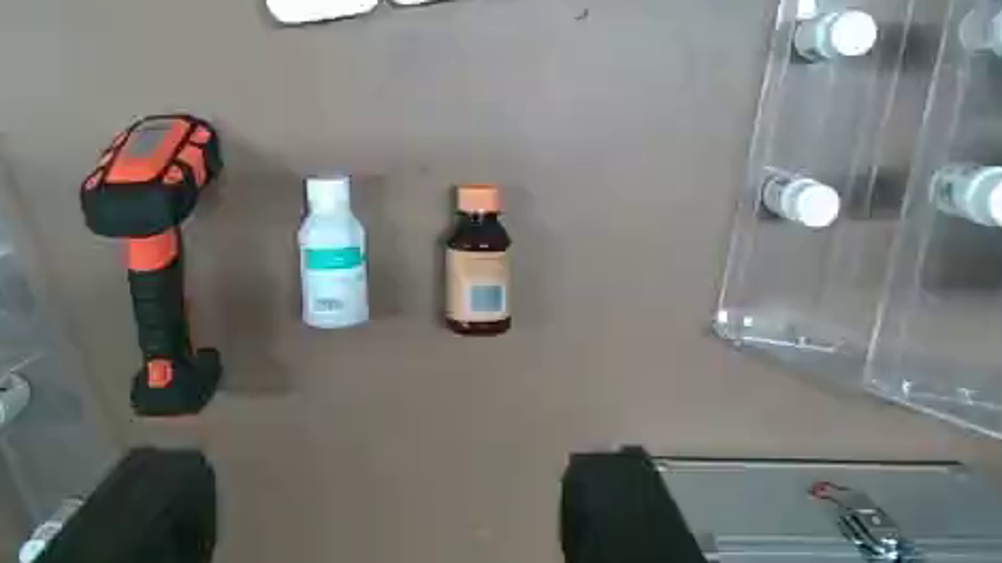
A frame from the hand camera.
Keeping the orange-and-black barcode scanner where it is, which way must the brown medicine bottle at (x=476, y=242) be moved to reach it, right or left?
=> left
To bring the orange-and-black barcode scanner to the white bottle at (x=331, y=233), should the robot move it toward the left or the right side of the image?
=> right
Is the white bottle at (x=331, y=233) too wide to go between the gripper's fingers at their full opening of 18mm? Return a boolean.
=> true
